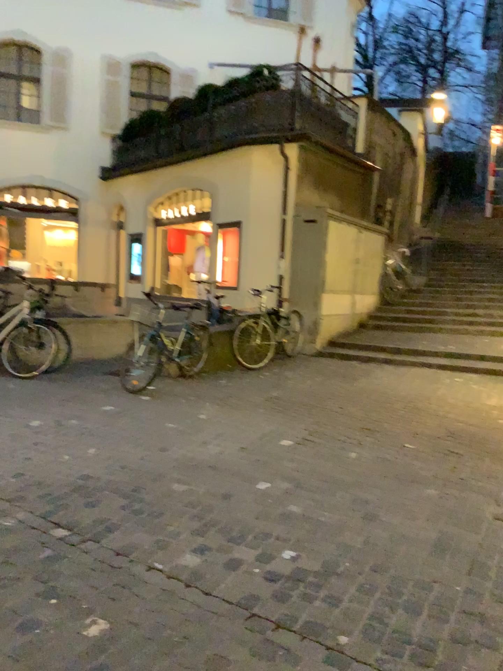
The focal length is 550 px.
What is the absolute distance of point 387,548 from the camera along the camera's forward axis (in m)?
2.76

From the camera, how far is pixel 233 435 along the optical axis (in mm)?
4430

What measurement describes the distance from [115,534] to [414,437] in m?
2.61

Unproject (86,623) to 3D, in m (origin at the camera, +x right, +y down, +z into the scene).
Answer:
(-0.62, 1.12, 2.10)

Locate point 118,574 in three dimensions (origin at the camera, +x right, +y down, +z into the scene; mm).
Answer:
(-586, 1086, 2451)

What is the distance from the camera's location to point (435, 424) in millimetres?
4820

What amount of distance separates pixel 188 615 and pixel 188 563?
0.38m

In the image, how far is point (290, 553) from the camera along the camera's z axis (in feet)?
8.80

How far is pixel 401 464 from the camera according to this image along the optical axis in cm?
390

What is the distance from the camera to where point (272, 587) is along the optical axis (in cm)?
240

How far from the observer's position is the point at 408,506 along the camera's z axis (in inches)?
127

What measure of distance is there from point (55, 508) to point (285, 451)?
170 cm

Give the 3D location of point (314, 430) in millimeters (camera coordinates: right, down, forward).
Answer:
(533, 847, 4621)

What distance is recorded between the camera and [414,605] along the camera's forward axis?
2.31 meters

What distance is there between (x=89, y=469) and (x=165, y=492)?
63 cm

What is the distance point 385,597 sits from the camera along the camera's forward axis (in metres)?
2.36
